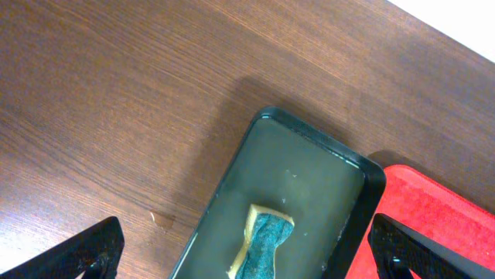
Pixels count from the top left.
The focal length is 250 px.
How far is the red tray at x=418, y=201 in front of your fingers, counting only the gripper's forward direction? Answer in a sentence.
Ignoring sideways offset, the red tray at x=418, y=201 is ahead of the fingertips along the tool axis by 215 mm.

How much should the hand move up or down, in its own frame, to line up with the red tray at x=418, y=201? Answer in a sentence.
For the arm to point straight at the red tray at x=418, y=201, its up/down shift in the gripper frame is 167 mm down.

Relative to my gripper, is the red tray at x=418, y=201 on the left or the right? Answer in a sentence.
In this image, the red tray at x=418, y=201 sits on the gripper's right.

